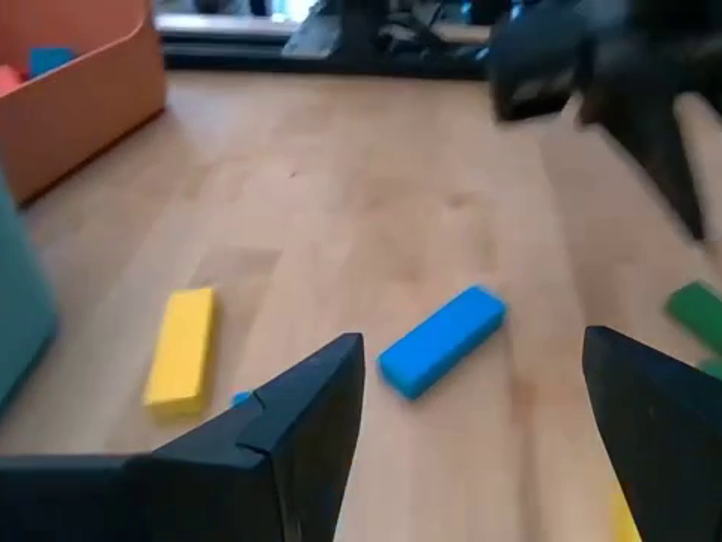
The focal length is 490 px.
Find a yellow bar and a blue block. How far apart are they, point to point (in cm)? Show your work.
Yellow bar: at (181, 350), depth: about 24.1 cm
Blue block: at (444, 339), depth: about 25.0 cm
Difference across the image: about 13.1 cm
Depth difference = 25.0 - 24.1 = 0.9 cm
Total distance = sqrt(difference across the image^2 + depth difference^2) = sqrt(13.1^2 + 0.9^2) = 13.1 cm
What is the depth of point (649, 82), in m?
0.187
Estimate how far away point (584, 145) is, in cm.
42.7
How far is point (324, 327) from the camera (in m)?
0.272
